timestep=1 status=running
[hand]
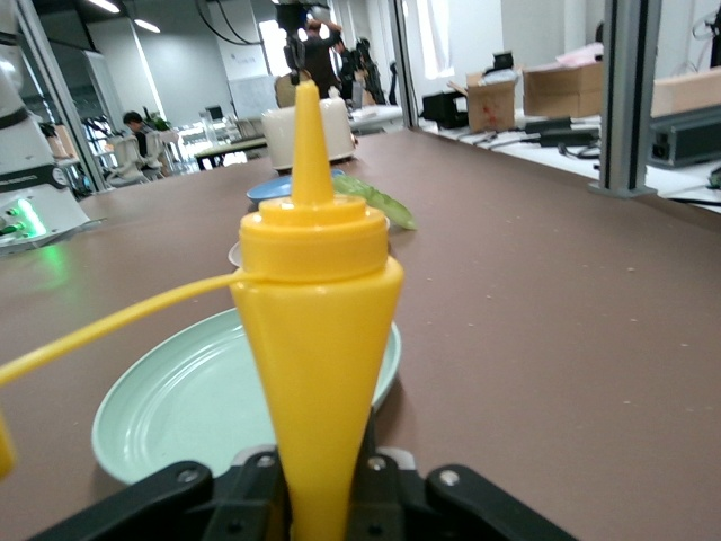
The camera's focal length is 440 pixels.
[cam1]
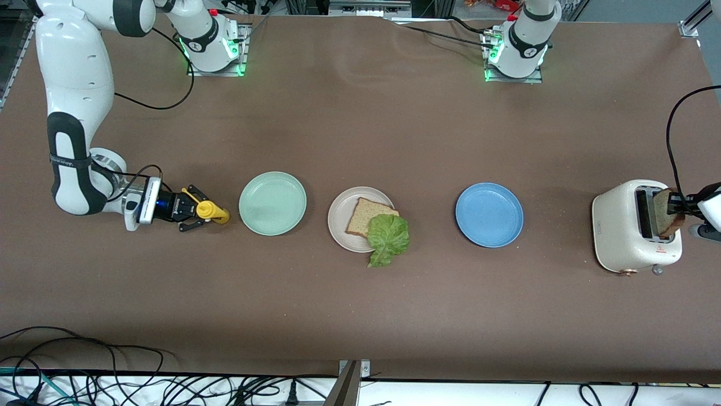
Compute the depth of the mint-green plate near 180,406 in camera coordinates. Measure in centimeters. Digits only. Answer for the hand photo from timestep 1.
29
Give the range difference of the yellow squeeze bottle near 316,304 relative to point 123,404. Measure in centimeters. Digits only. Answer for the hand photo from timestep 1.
-19
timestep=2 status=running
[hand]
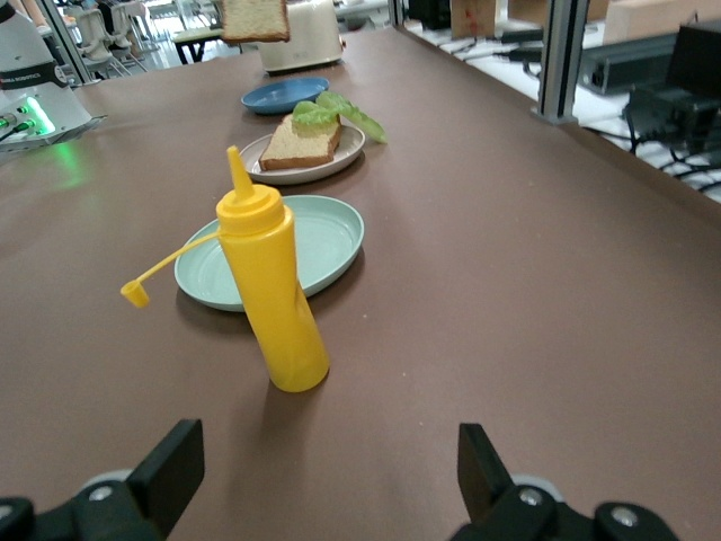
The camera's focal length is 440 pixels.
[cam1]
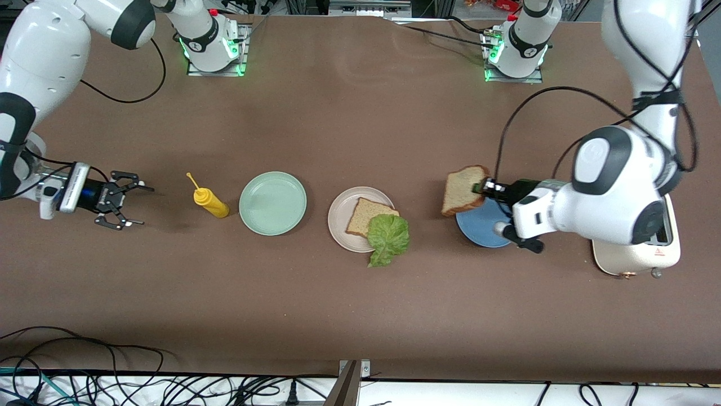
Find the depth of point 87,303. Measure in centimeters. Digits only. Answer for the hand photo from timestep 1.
53
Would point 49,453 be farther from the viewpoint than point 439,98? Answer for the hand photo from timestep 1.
No
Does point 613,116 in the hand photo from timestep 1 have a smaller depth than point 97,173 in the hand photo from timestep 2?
Yes
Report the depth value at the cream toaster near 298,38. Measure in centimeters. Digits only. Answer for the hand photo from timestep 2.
117
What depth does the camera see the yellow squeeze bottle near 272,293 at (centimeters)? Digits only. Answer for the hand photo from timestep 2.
27
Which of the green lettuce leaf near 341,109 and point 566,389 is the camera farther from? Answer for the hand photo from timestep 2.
green lettuce leaf near 341,109
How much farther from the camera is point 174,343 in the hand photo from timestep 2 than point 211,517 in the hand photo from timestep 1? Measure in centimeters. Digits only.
28
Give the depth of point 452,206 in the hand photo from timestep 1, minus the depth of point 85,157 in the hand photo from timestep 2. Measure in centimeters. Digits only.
-23
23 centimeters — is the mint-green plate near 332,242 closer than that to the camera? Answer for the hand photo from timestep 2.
No
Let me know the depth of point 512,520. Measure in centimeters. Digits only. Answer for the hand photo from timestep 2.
10
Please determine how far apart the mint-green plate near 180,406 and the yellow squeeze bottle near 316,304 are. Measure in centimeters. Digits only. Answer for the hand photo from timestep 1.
24
